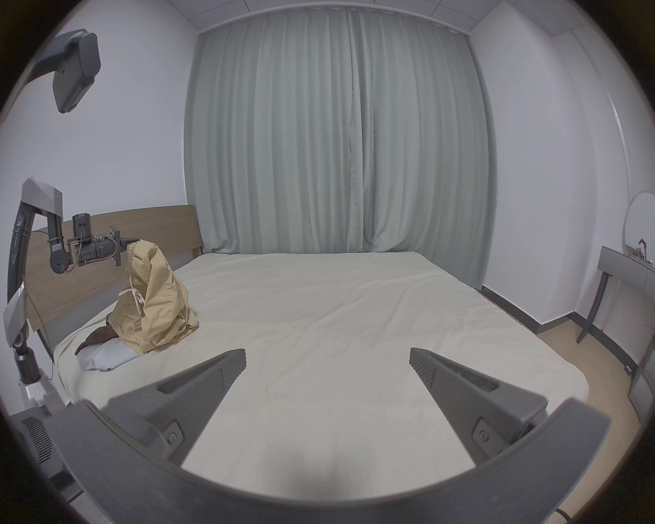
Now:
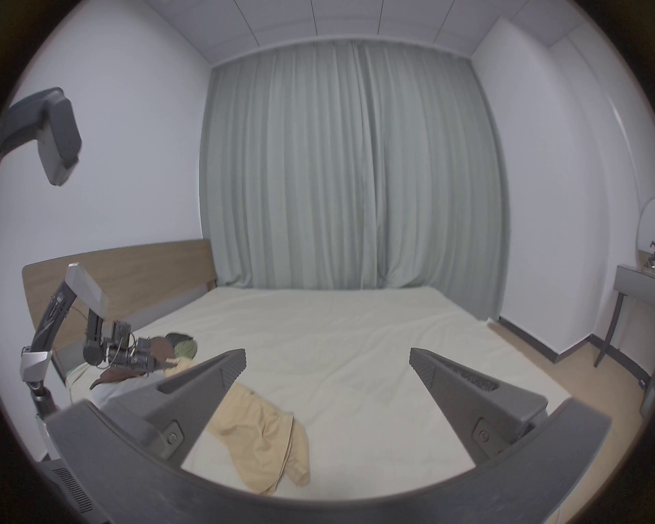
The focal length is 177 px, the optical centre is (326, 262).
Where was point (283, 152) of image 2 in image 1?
[270, 115]
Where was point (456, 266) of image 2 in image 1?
[441, 233]
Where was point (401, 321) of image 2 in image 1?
[386, 277]
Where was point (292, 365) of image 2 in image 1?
[279, 314]
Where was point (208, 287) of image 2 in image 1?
[194, 254]
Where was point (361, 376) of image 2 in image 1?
[347, 321]
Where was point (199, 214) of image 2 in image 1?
[184, 181]
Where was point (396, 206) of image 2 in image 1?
[384, 170]
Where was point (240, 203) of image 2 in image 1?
[226, 167]
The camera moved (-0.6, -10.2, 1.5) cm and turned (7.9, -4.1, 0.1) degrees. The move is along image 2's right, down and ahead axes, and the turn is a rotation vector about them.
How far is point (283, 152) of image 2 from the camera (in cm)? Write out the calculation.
Match in image 1: (270, 115)
Lens distortion: too large to triangulate
Depth ≈ 131.9 cm
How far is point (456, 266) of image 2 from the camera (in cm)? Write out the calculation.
Match in image 1: (441, 233)
Lens distortion: too large to triangulate
Depth ≈ 129.1 cm
